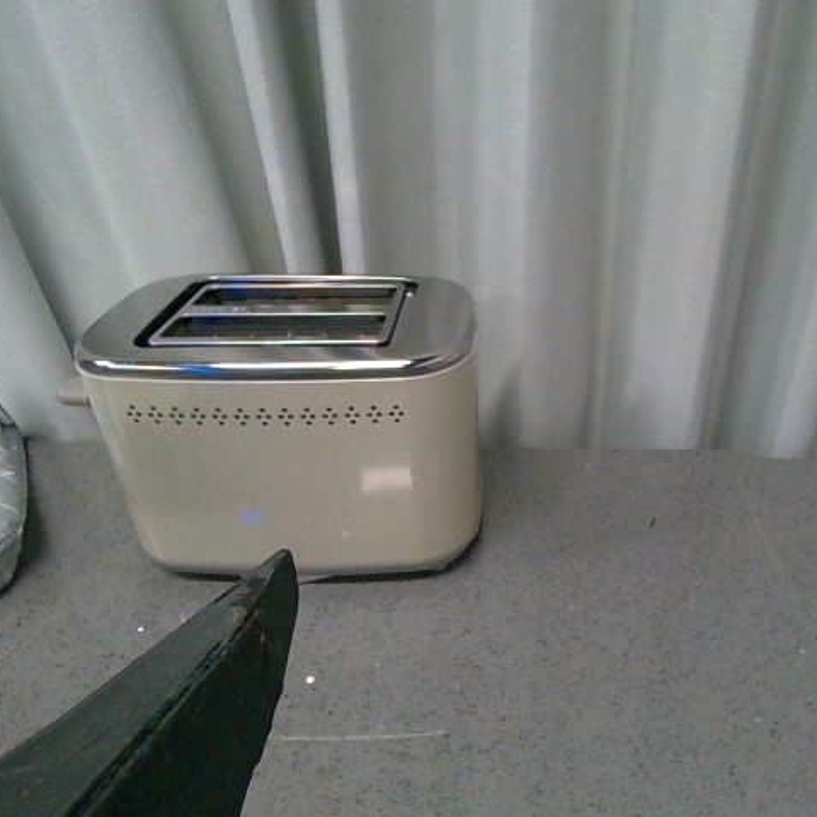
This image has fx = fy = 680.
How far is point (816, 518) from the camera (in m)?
0.56
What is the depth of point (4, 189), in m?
0.55
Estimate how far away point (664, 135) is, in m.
0.53
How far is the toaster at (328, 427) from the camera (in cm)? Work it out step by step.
True size ≈ 23.7 cm
Edges: (99, 427), (477, 427)
Size in the image = 477 - 99 = 378 px
Distance = focal length * true size / size in the image = 680 * 23.7 / 378 = 42.6 cm
